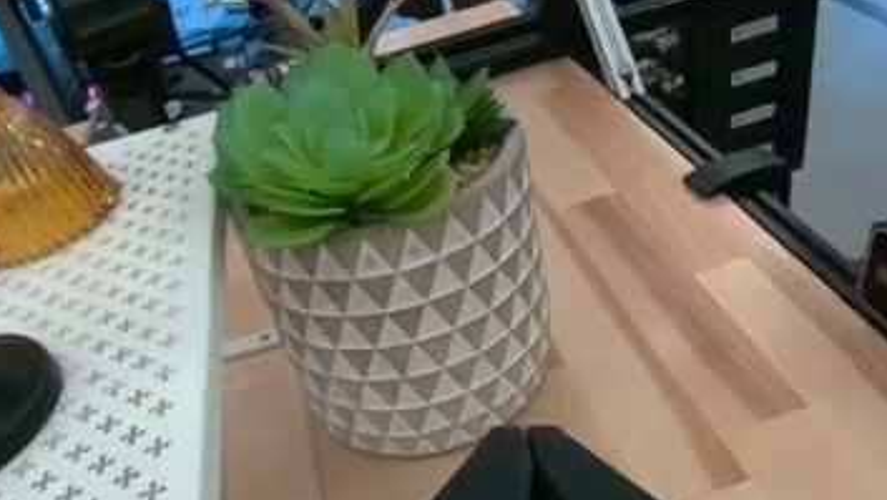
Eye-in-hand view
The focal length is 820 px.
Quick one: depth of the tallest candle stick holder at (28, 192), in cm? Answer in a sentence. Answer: The camera sees the tallest candle stick holder at (28, 192) at a depth of 33.2 cm.
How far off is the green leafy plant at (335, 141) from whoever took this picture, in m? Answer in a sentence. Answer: Along the camera's viewing axis, the green leafy plant at (335, 141) is 0.320 m out.
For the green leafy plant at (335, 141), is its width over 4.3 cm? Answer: yep
